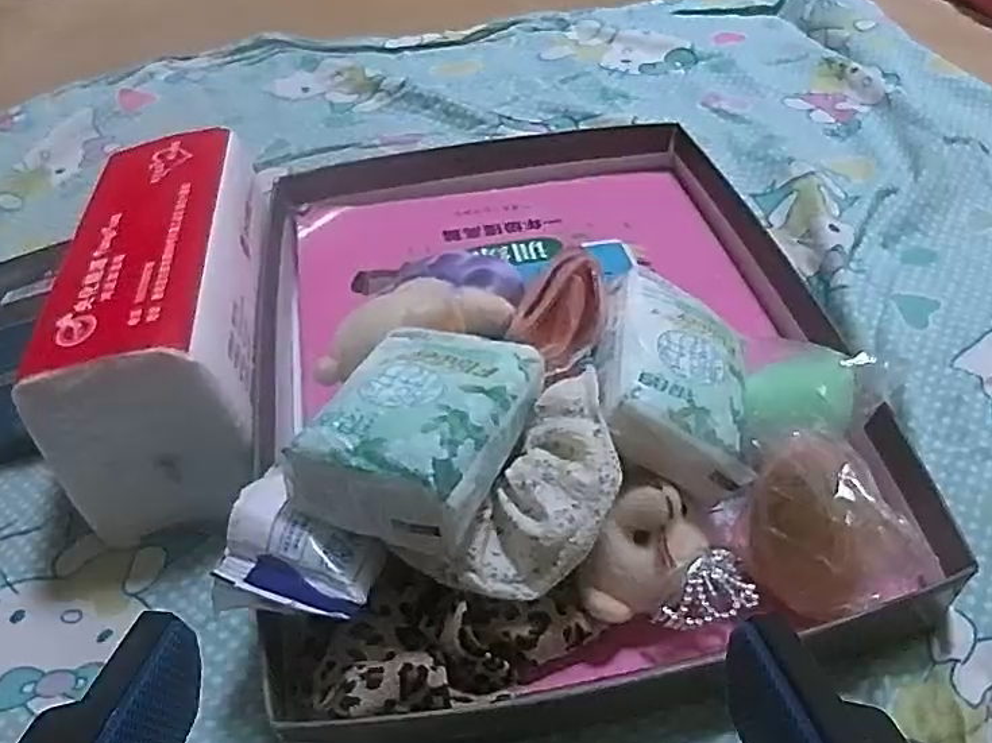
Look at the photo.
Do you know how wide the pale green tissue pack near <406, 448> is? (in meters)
roughly 0.051 m

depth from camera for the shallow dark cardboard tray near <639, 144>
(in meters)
roughly 0.442 m

